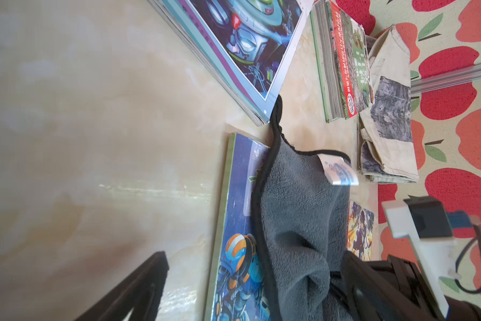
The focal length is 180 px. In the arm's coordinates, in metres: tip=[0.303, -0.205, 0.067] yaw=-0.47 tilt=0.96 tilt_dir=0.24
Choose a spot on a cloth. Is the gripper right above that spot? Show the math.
Cloth: at (299, 215)
Spot straight below the gripper: (199, 235)
Gap right in the picture ≈ 0.088 m
Gap up in the picture ≈ 0.005 m
Picture right, in the arm's axes = (cos(yaw), sin(yaw)) = (cos(-0.47), sin(-0.47)) = (0.892, -0.453)
Picture up, in the arm's axes = (-sin(yaw), cos(yaw)) = (0.453, 0.892)
Move = gap right * picture right + gap up * picture up = 0.088 * (0.892, -0.453) + 0.005 * (0.453, 0.892) = (0.081, -0.035) m
Target = tip + move = (0.303, -0.205) + (0.081, -0.035) = (0.384, -0.240) m
Distance to move = sqrt(0.081^2 + (-0.035)^2) = 0.088 m
Lined up (within 0.02 m)? 0.088 >= 0.02, so no
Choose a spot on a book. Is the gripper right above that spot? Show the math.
Book: at (242, 35)
Spot straight below the gripper: (199, 235)
Gap right in the picture ≈ 0.034 m
Gap up in the picture ≈ 0.162 m
Picture right, in the arm's axes = (cos(yaw), sin(yaw)) = (cos(-0.47), sin(-0.47)) = (0.892, -0.453)
Picture up, in the arm's axes = (-sin(yaw), cos(yaw)) = (0.453, 0.892)
Move = gap right * picture right + gap up * picture up = 0.034 * (0.892, -0.453) + 0.162 * (0.453, 0.892) = (0.104, 0.129) m
Target = tip + move = (0.303, -0.205) + (0.104, 0.129) = (0.407, -0.076) m
Distance to move = sqrt(0.104^2 + 0.129^2) = 0.166 m
Lined up (within 0.02 m)? 0.166 >= 0.02, so no
